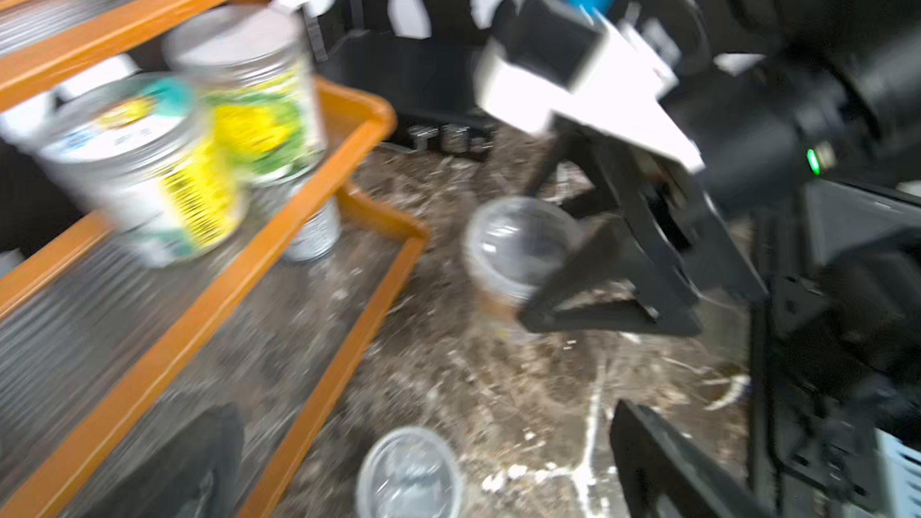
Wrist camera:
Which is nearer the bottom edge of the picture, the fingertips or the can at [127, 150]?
The fingertips are closer to the bottom edge than the can at [127, 150].
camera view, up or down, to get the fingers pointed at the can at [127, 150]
Needs to go up.
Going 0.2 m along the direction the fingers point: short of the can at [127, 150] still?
No
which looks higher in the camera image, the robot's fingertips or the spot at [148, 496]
The robot's fingertips are higher in the camera image.
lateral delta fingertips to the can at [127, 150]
Looks like 0.156 m to the left.
